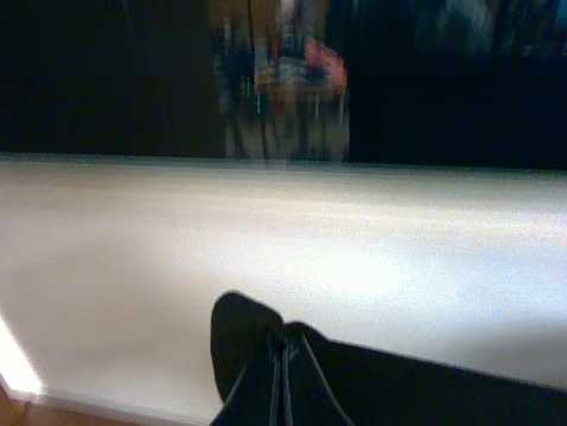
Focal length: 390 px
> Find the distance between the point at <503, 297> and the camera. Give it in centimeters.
Maybe 33.6 cm.
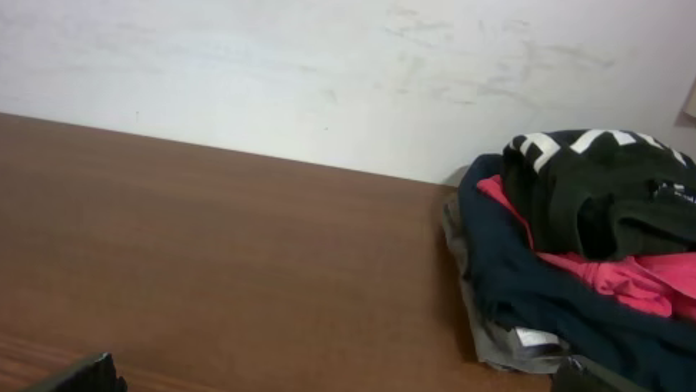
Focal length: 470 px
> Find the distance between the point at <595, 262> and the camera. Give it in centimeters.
Maybe 34.0 cm.
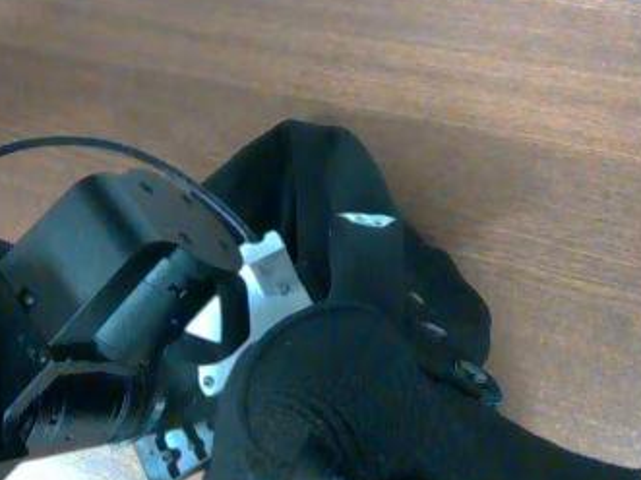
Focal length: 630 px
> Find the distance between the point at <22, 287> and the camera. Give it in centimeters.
Maybe 21.4 cm.
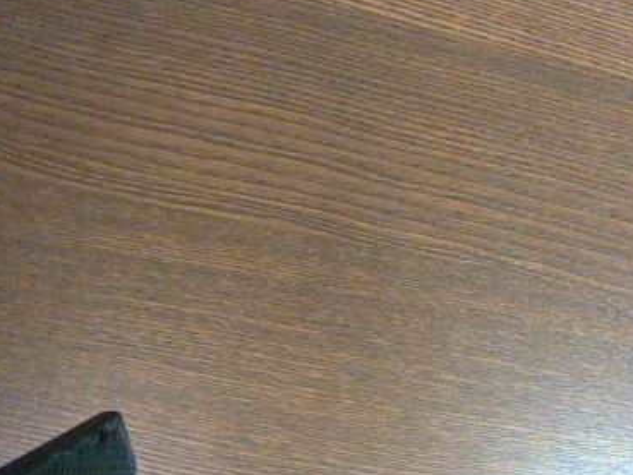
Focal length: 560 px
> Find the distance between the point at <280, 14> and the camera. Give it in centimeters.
Maybe 26.0 cm.
